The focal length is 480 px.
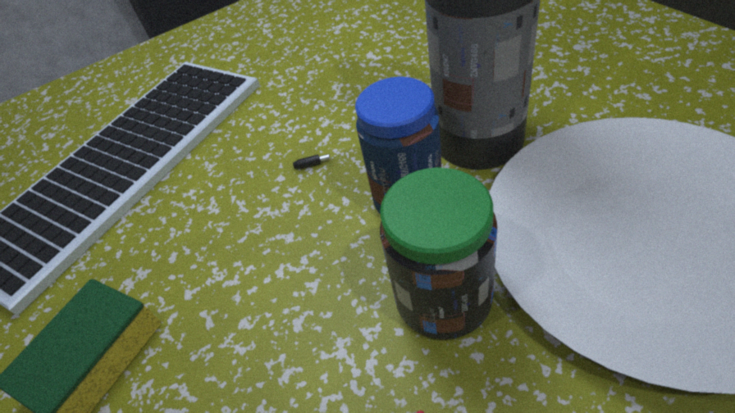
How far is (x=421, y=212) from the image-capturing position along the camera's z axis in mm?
293

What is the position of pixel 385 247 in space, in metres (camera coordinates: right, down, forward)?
(0.011, 0.026, 0.304)

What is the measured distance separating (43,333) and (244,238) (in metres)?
0.17

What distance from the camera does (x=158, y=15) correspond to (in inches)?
68.74

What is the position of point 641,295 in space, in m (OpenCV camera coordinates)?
(0.198, 0.065, 0.350)

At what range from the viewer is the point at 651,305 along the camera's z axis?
0.34 metres

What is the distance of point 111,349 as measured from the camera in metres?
0.36

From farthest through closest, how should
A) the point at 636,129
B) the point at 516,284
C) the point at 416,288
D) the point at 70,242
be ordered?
the point at 70,242 > the point at 636,129 > the point at 516,284 > the point at 416,288

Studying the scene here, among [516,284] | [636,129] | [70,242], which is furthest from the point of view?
[70,242]

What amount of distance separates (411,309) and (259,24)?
1.825 ft

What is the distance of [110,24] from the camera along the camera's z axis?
2109 millimetres

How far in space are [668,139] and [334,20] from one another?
0.46 metres

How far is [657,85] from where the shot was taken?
19.62 inches

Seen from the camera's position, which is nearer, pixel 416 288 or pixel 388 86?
pixel 416 288

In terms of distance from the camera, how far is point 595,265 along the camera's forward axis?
0.37 metres

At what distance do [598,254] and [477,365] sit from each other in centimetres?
13.3

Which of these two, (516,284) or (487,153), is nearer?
(516,284)

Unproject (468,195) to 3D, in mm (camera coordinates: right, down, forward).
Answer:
(62, -7, 296)

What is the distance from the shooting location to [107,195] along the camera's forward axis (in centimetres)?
49.8

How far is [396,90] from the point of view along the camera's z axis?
0.37 m

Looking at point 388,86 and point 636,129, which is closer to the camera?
point 388,86

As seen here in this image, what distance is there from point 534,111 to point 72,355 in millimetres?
468

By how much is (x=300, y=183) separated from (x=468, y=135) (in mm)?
173
